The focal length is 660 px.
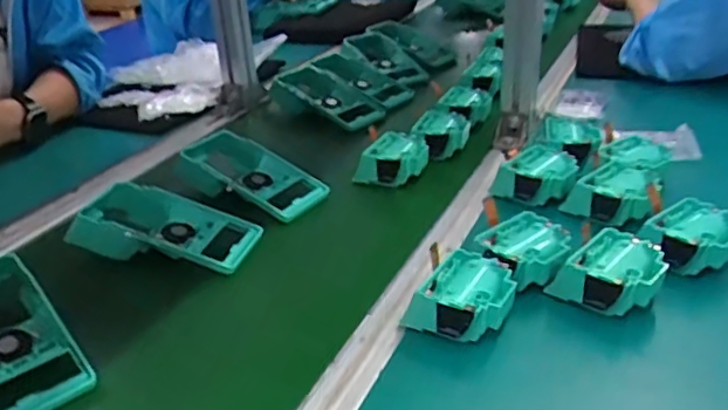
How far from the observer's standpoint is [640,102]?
3.109 feet

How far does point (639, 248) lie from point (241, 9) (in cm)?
72.3

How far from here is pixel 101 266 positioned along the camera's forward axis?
2.241ft

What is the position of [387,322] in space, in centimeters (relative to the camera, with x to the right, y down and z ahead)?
(2.0, 9.9, 55.6)

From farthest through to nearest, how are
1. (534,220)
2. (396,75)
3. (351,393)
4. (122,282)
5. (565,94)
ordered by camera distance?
(396,75)
(565,94)
(122,282)
(534,220)
(351,393)

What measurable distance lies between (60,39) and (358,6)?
88.6 cm

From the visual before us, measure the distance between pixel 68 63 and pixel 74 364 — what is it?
26.95 inches

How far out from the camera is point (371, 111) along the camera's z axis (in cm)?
100.1

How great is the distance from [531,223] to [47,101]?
82.7 centimetres

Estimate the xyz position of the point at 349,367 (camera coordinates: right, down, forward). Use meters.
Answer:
(-0.011, 0.125, 0.513)

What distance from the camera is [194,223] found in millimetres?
718

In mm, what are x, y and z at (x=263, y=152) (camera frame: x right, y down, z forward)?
(-122, -64, 811)

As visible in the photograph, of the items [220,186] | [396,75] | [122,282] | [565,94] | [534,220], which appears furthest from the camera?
[396,75]

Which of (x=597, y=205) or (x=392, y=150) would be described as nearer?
(x=597, y=205)

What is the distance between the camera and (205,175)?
76.9 cm

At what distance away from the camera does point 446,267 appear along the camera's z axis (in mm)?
549

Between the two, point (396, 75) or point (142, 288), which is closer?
point (142, 288)

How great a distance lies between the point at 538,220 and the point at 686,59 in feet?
1.741

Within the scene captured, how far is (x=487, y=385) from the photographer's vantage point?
645 mm

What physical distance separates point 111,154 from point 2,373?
19.17 inches

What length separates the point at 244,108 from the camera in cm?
106.9

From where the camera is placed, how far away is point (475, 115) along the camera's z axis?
92.9 centimetres

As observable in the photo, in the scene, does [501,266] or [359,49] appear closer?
[501,266]
